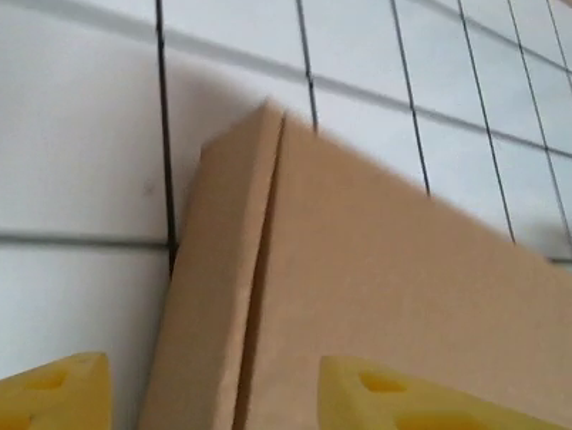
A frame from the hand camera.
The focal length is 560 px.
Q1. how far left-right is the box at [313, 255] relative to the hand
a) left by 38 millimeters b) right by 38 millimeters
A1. b) right by 38 millimeters

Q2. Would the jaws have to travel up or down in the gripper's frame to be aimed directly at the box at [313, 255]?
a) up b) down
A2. b) down

